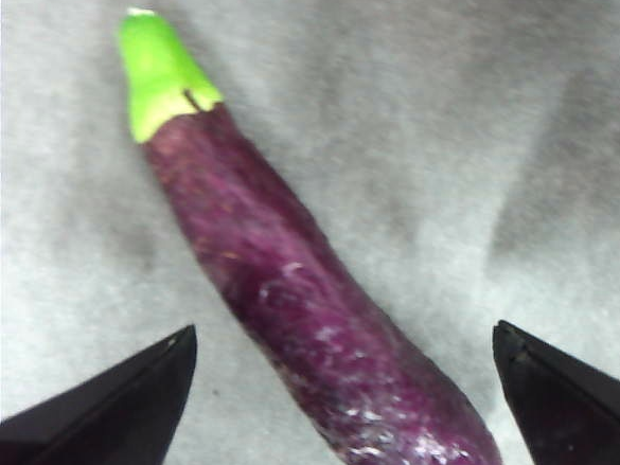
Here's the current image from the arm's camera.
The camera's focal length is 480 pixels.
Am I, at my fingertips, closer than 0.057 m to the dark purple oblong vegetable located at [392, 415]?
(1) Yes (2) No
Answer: 1
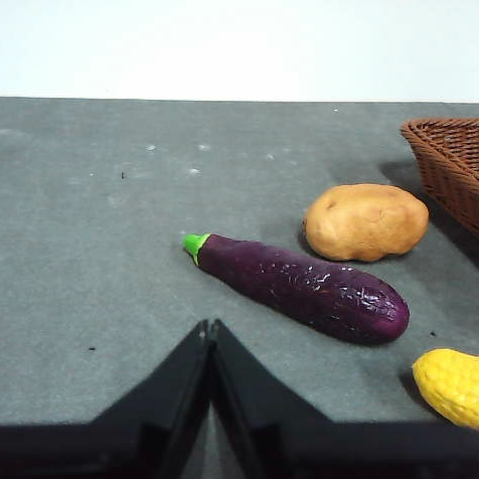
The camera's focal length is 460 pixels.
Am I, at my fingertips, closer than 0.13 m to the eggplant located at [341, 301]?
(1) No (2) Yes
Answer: 1
